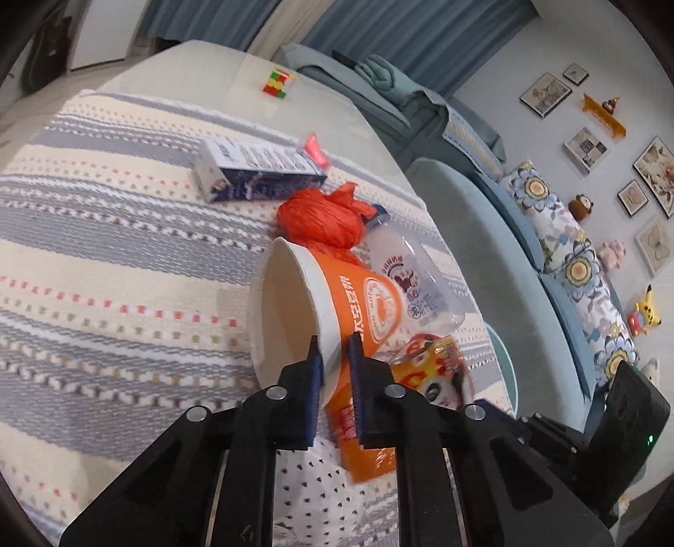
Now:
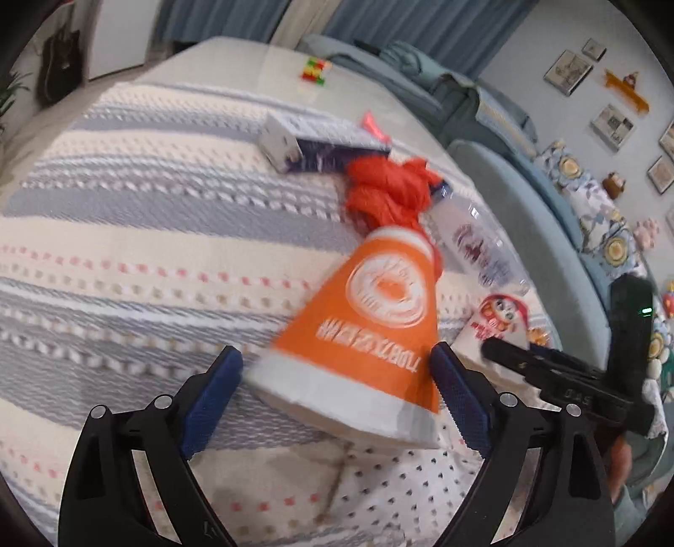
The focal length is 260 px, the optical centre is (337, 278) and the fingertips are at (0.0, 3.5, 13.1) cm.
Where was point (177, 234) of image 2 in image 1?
[106, 265]
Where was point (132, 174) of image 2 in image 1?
[73, 199]
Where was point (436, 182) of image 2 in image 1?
[368, 212]
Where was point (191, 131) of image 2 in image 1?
[135, 152]
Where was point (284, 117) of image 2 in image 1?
[216, 144]
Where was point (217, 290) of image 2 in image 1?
[135, 322]
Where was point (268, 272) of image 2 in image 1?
[183, 306]
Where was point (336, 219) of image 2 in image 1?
[256, 251]
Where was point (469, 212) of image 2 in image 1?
[402, 243]
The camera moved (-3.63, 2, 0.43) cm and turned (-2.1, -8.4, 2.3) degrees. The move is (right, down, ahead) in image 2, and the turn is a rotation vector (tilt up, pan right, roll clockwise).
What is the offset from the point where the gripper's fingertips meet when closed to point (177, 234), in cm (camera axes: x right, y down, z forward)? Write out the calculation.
In image 1: (106, 265)
Lens distortion: too large to triangulate
Estimated depth ≈ 13.9 cm
Right of the camera ≈ -10.0 cm
Down from the camera ≈ -2.7 cm
From the fingertips = (right, down, depth) - fingertips = (-10.0, -2.7, 13.9) - (0.0, 3.5, 13.1) = (-10.0, -6.2, 0.8) cm
If I closed now, would that point be between the fingertips? no
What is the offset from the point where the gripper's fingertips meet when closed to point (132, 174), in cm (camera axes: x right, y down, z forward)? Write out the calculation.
In image 1: (73, 199)
Lens distortion: too large to triangulate
Estimated depth ≈ 14.2 cm
Right of the camera ≈ -15.9 cm
Down from the camera ≈ -8.0 cm
From the fingertips = (right, down, depth) - fingertips = (-15.9, -8.0, 14.2) - (0.0, 3.5, 13.1) = (-15.9, -11.5, 1.1) cm
If I closed now, would that point be between the fingertips? no
